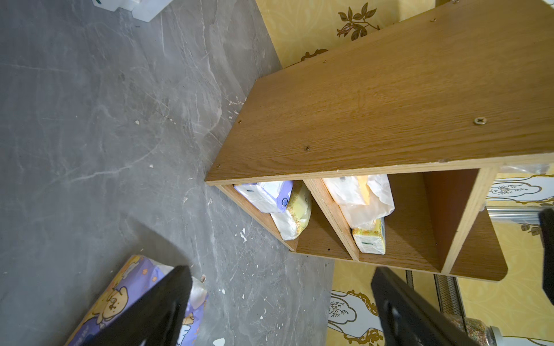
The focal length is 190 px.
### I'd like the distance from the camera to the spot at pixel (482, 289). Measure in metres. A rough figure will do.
roughly 0.65 metres

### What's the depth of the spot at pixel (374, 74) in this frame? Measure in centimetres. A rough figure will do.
roughly 26 centimetres

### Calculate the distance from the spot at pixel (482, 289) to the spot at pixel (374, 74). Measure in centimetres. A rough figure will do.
roughly 84 centimetres

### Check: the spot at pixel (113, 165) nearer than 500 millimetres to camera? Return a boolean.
true

